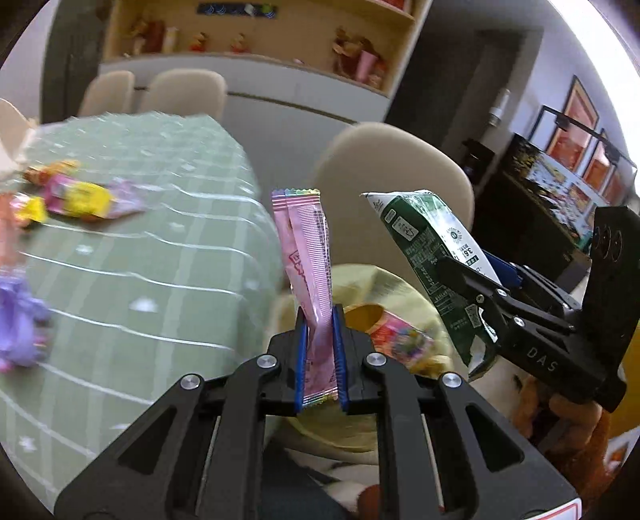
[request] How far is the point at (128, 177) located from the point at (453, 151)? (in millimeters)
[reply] 2856 millimeters
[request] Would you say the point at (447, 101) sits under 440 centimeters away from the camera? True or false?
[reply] true
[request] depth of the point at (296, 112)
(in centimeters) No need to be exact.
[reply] 103 centimeters
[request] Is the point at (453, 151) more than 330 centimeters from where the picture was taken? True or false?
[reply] false
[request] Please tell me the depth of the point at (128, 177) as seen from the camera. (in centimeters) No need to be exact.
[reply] 26 centimeters
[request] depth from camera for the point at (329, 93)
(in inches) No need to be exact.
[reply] 38 inches
